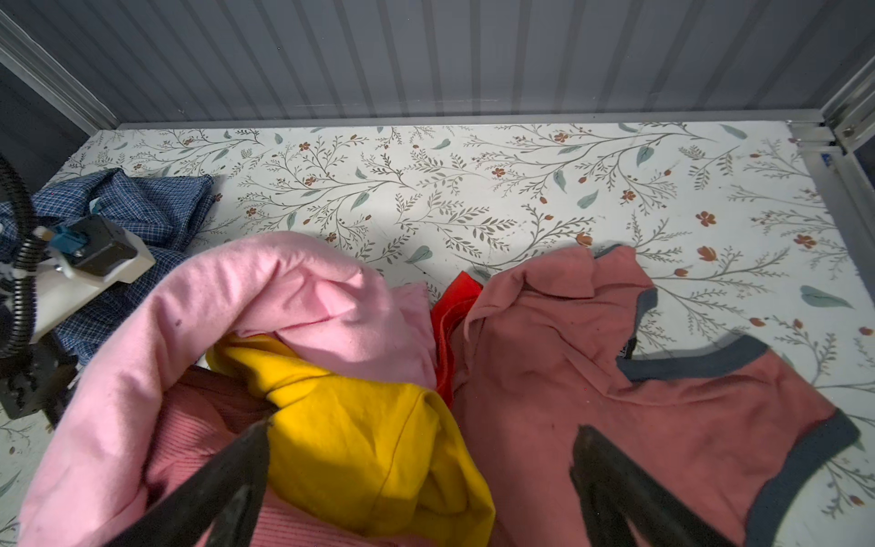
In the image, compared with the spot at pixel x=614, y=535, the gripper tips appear higher.
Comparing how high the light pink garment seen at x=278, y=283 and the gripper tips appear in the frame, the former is higher.
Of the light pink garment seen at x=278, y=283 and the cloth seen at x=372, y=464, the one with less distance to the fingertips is the cloth.
